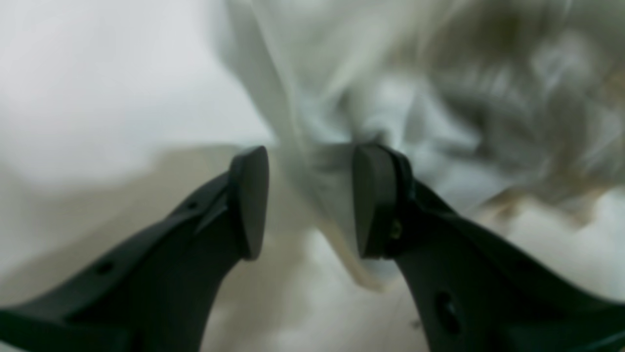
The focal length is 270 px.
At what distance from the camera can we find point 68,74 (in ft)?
0.38

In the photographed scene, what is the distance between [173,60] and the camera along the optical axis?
12.3 centimetres

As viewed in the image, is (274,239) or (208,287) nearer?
(208,287)

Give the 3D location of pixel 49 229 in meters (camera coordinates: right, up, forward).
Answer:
(-0.113, -0.021, 0.109)

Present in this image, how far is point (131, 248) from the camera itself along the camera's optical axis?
0.06m

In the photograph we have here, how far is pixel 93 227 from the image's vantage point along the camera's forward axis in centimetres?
11.3

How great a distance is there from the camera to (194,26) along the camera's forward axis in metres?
0.12

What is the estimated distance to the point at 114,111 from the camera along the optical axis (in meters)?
0.12

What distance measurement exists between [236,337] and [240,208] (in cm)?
7.4

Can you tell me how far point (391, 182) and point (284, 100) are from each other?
0.203 feet

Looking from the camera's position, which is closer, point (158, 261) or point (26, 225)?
point (158, 261)

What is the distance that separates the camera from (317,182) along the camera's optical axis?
11.8cm

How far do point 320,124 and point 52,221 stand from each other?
120 millimetres

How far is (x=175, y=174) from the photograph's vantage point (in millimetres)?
121

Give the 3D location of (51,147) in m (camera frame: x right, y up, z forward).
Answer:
(-0.114, 0.013, 0.112)

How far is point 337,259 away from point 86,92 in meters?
0.14

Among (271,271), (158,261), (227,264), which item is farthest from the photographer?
(271,271)

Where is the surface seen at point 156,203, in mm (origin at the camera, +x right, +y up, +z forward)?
(-72, -11, 118)

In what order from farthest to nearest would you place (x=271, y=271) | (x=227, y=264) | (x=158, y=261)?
(x=271, y=271) → (x=227, y=264) → (x=158, y=261)

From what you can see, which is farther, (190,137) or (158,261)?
(190,137)

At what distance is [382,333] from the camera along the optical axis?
136 millimetres

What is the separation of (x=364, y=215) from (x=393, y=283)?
6.2 centimetres

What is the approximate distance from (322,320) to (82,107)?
0.484ft
